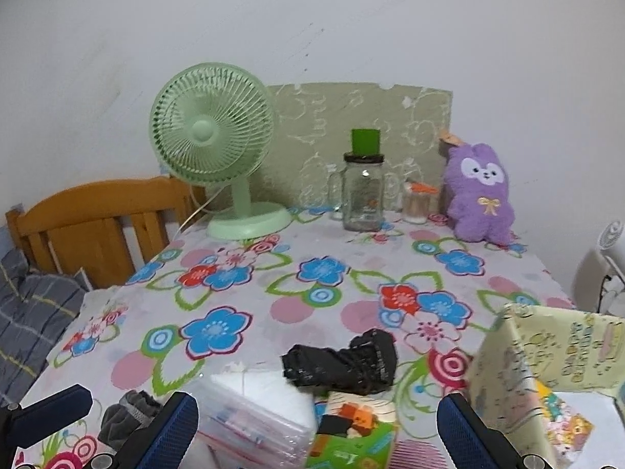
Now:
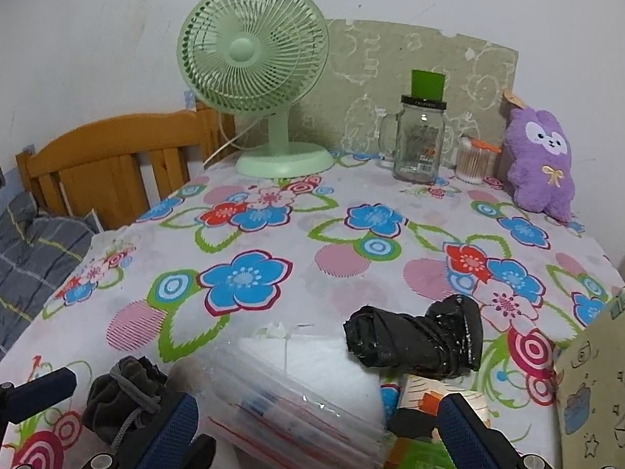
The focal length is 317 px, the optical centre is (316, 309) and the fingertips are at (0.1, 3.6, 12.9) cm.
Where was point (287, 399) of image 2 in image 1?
[244, 412]
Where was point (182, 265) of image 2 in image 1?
[166, 321]
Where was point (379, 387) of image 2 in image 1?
[312, 402]
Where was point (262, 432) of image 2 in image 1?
[226, 434]
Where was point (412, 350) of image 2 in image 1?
[328, 373]
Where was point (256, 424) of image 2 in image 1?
[222, 429]
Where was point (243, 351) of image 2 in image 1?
[213, 383]
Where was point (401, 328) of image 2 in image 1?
[321, 358]
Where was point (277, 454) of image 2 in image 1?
[238, 449]
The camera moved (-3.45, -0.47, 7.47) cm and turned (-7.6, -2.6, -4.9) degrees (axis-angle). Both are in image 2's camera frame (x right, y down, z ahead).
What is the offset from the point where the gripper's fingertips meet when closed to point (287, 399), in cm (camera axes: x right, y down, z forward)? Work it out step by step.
Match in image 1: (244, 412)
Lens distortion: small
With the camera's turn undone = (244, 412) rotated by (7.6, 2.6, 4.9) degrees = (255, 361)
Shift in y = 361 − 399 = -38 px
Pixels from centre = 361 − 309 = 52 px
Depth = (focal length × move down − pixels from centre × move ahead) ÷ shift = (317 × (-0.47) − 52 × 7.47) ÷ (-38) = (-148.99 − 388.44) ÷ (-38) = -537.43 ÷ (-38) = 14.1 cm
Right of the camera ≈ -1.3 cm
Down from the camera ≈ 4.2 cm
From the fingertips = (right, down, depth) − fingertips = (-1.3, 4.2, 14.1) − (0.1, 3.6, 12.9) = (-1.4, 0.6, 1.2) cm
Between the fingers? maybe
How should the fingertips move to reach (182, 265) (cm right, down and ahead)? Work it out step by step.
Match in image 1: (166, 321)
Lens distortion: small
With the camera's turn undone = (166, 321) rotated by (7.6, 2.6, 4.9) degrees = (184, 267)
Shift in x = 184 − 182 = 2 px, too small to triangulate
Depth by eye ≈ 29.5 cm
Right of the camera ≈ -13.5 cm
Down from the camera ≈ -4.4 cm
From the fingertips = (right, down, depth) − fingertips = (-13.5, -4.4, 29.5) − (0.1, 3.6, 12.9) = (-13.6, -8.0, 16.6) cm
Between the fingers? no
